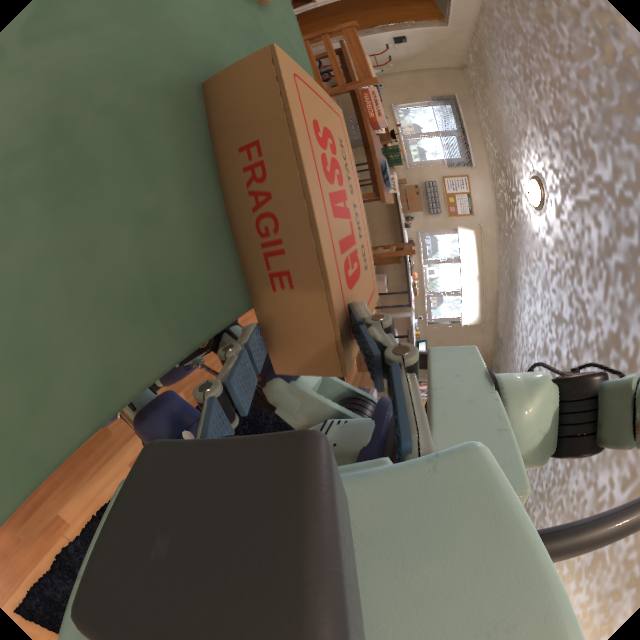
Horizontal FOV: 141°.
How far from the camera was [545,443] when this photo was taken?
191 millimetres

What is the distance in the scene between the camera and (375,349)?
0.120 meters

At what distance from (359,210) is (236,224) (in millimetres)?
139

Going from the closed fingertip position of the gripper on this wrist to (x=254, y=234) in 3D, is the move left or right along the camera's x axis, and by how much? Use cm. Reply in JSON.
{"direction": "left", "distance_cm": 3.2}

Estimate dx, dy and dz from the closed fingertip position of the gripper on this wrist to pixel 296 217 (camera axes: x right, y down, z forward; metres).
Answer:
(-0.004, -0.072, -0.032)

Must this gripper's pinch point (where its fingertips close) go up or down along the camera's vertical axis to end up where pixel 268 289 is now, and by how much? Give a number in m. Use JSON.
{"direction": "up", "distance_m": 0.033}

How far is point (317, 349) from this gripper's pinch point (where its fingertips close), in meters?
0.011

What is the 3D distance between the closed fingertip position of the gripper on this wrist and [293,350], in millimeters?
17

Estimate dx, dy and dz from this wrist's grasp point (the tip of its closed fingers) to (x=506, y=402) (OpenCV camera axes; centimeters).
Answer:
(21.0, 7.5, 4.7)

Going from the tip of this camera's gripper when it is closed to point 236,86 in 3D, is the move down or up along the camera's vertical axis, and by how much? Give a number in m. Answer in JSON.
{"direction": "up", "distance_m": 0.161}

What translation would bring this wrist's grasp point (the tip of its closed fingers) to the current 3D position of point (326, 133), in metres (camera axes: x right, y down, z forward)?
(0.014, -0.158, -0.006)

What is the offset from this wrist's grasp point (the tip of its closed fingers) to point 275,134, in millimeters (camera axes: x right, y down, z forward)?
(-16, -119, -51)

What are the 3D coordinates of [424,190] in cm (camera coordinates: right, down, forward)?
(177.3, -219.7, 377.7)

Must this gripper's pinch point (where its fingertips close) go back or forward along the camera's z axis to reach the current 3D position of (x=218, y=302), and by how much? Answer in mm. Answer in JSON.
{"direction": "back", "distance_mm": 25}

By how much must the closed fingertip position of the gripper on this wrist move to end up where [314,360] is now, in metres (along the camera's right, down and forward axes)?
(0.005, 0.015, 0.009)

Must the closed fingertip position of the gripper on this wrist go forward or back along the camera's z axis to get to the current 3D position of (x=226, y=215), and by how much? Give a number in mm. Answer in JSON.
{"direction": "back", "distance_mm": 19}

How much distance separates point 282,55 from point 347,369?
0.217 m

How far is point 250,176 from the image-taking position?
0.449ft

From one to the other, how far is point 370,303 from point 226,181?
0.177 m

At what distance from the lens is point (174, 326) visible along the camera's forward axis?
0.380 feet
